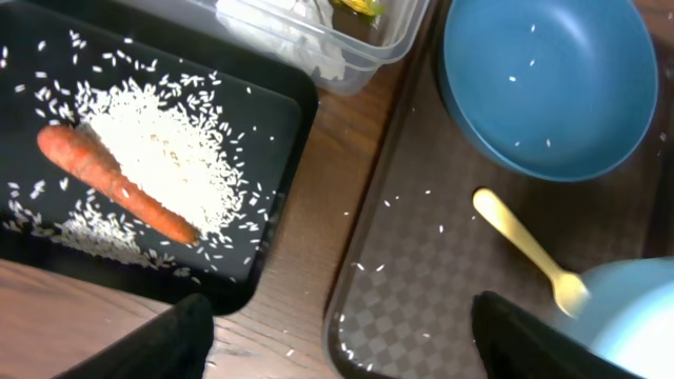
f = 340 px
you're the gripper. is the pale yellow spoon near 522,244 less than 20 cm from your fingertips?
No.
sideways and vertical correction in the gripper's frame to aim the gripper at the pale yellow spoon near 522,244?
16.7 cm right, then 10.8 cm down.
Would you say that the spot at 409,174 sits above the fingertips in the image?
Yes.
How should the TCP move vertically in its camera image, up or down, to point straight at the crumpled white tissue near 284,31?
Up.
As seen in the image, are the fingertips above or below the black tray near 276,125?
Below.
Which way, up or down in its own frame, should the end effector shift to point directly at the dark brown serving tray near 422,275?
Down.
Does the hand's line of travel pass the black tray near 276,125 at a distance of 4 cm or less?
No.
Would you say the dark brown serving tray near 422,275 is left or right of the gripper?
Right.
